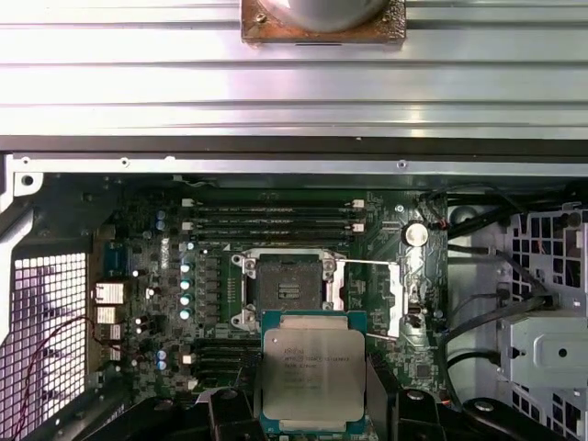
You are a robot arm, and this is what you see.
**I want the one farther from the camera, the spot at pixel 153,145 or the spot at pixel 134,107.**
The spot at pixel 134,107

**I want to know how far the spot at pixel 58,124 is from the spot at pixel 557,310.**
45.8 centimeters

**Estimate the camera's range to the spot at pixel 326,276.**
32.5 centimeters

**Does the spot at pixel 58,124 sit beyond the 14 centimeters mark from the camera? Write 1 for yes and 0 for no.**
1

